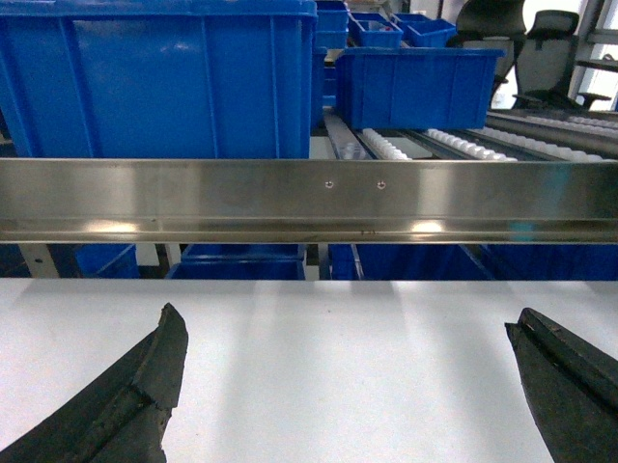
Input: In this picture, how far from the camera is the large deep blue crate at pixel (165, 78)? Tell me briefly.
Output: Around 39.1 cm.
Input: Point (357, 297) or point (197, 446): which one is farther away from the camera? Tell me briefly.
Output: Point (357, 297).
Input: How far does the camera sit from point (581, 324)? Answer in a sentence.
Output: It's 47.6 cm away.
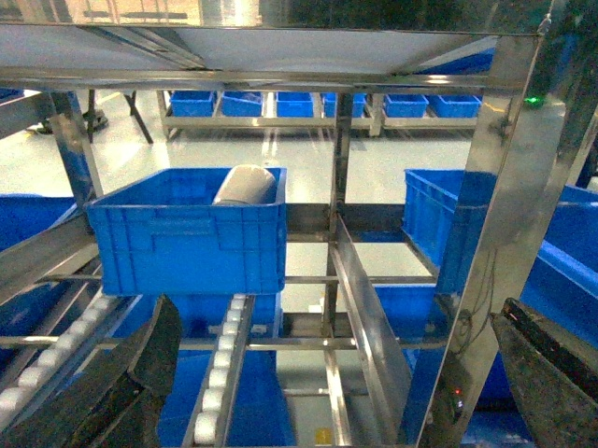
Input: In this picture, how far from the camera is point (518, 311)? Tell me briefly.
Output: Around 9.5 cm.
Input: The smaller blue crate at pixel (191, 233) or the roller rails at pixel (222, 373): which one is farther away from the camera? Tell me briefly.
Output: The smaller blue crate.
Input: How far does the camera sit from the stainless-steel rack at pixel (509, 224)? Answer in a sentence.
Output: It's 20.6 cm away.
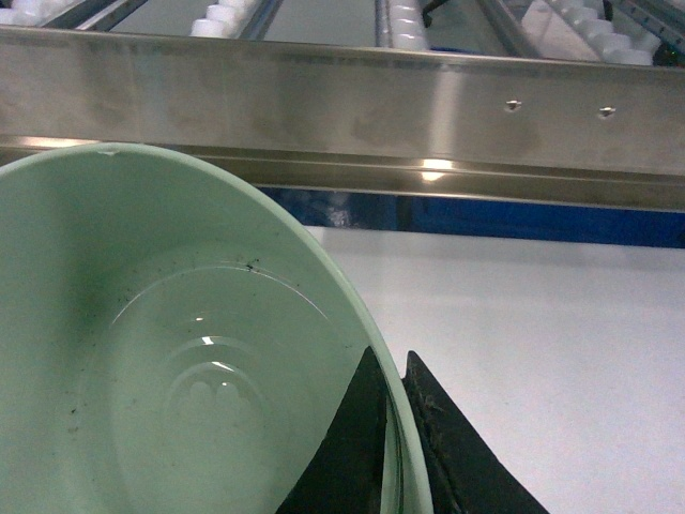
Input: In this picture, how far from the camera is the small round green bowl at pixel (161, 365)? Tell me briefly.
Output: Around 11.9 cm.
Input: Point (39, 72) or point (487, 459): which one is farther away from the camera? Tell me briefly.
Output: Point (39, 72).
Input: How far does the camera sit from point (45, 319)? Answer in a sentence.
Output: It's 11.4 cm away.
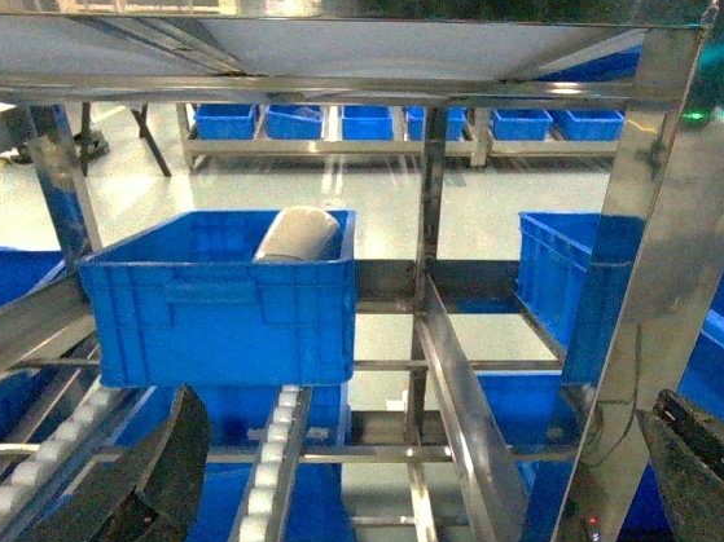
Input: In this picture, how far from the camera is the smaller crate at pixel (219, 302)? Tell me briefly.
Output: Around 61.7 cm.
Input: Point (491, 505) or point (448, 5): which one is farther away from the camera? Tell me briefly.
Output: Point (491, 505).
Input: How far does the camera sit from point (715, 468)? Answer in a sentence.
Output: It's 8.0 cm away.
